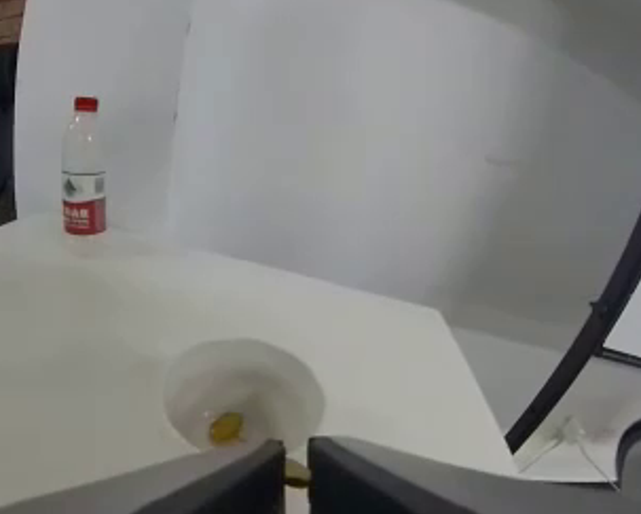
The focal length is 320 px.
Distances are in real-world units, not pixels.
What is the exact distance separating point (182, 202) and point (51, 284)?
0.928 feet

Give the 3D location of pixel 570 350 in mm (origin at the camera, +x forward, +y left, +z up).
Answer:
(421, -386, -132)

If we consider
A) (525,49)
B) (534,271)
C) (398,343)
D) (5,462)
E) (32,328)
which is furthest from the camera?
(534,271)

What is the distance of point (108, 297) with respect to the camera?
0.318m

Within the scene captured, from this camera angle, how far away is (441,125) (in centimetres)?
60.0

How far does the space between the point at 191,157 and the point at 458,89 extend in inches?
20.24

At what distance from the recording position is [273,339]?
338mm

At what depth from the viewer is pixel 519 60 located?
1.796 feet

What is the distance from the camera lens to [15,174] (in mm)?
480

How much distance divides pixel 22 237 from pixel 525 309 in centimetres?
103.5

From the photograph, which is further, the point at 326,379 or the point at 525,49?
the point at 525,49

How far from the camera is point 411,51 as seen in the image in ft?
1.831

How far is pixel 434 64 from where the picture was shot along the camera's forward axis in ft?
1.850

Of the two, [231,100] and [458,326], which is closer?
[231,100]

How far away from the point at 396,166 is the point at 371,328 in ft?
1.175

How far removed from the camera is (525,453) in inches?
34.40

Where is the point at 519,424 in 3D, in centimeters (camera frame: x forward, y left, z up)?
(45.6, -34.0, -26.8)

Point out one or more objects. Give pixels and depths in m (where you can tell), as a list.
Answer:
- cup [261,377]: 0.186 m
- spoon [292,476]
- red label [81,197]: 0.354 m
